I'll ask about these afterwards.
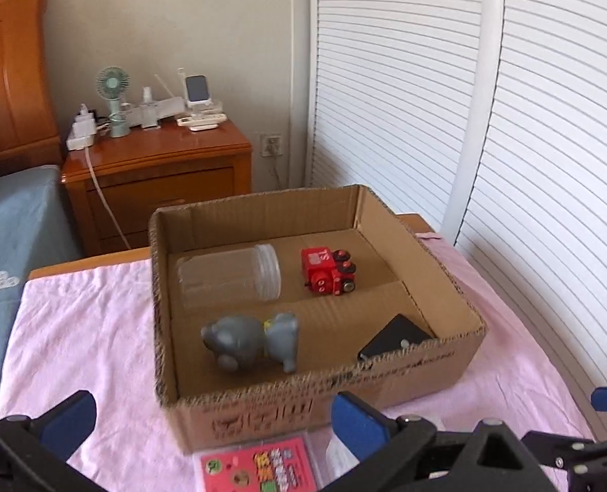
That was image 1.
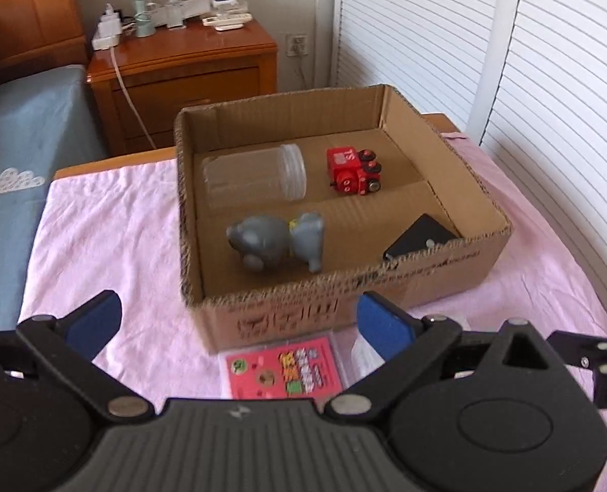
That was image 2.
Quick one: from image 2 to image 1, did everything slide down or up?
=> down
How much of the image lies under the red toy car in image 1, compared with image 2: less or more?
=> less
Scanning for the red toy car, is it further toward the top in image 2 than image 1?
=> yes
